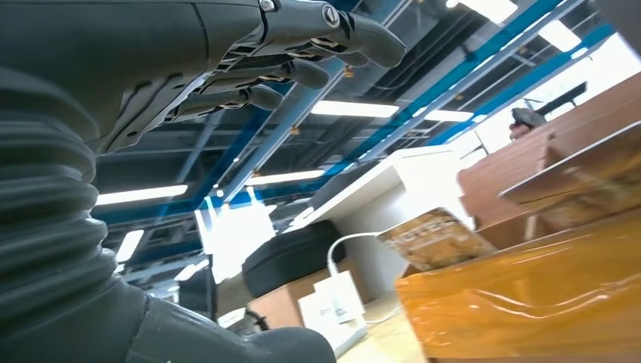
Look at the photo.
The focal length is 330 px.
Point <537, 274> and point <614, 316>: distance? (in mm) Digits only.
32
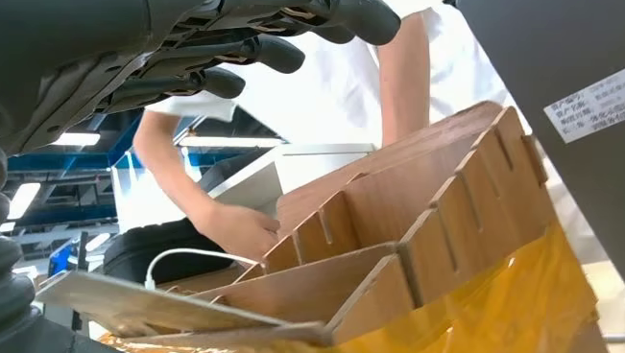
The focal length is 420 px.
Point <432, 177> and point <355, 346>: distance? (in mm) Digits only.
145
